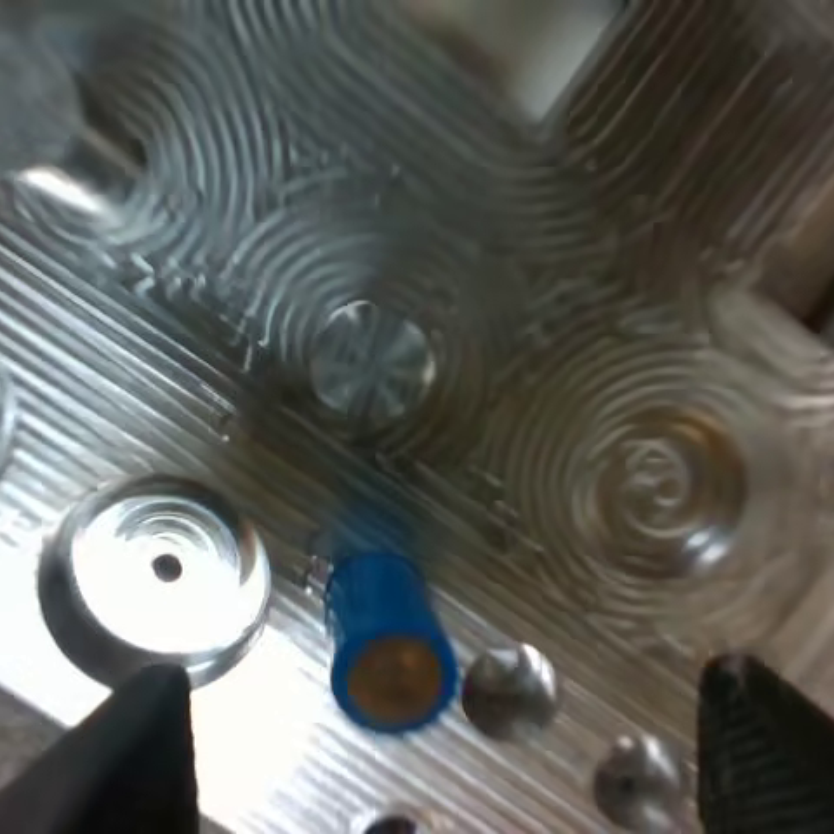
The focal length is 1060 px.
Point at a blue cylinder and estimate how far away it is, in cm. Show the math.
Location: (393, 661)
Opposite edges: (336, 647), (446, 638)
Apparent span = √((446 − 336)² + (647 − 638)²) = 110 px
Real span ≈ 1.5 cm
Depth = focal length × real span ÷ apparent span = 1060 × 1.5 ÷ 110 = 14.5 cm
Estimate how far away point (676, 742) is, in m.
0.197
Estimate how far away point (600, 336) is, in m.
0.184
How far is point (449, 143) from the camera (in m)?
0.175
